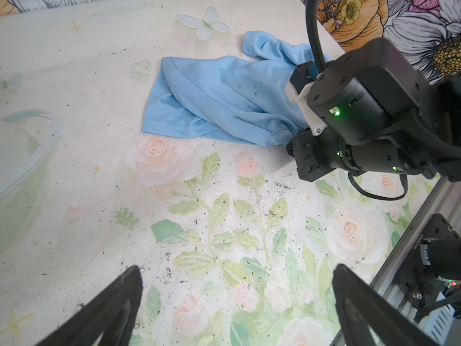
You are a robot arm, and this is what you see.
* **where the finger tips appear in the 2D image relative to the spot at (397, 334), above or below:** Above.
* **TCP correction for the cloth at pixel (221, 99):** 29 millimeters left and 31 millimeters up.
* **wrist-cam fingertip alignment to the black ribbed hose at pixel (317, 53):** 85 millimeters right and 96 millimeters up.
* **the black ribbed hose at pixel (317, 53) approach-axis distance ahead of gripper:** 170 millimeters.
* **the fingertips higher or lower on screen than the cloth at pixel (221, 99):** Lower.
